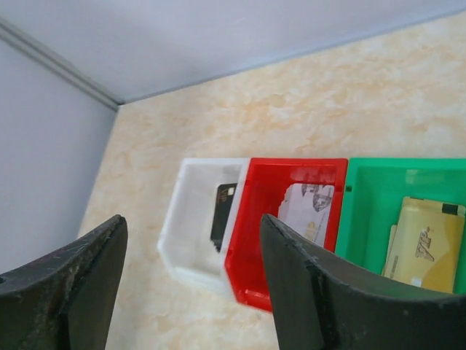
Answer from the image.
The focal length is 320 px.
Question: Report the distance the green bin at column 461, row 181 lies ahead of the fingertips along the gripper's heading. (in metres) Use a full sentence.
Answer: For the fingertips to be even with the green bin at column 461, row 181, the arm must advance 0.098 metres.

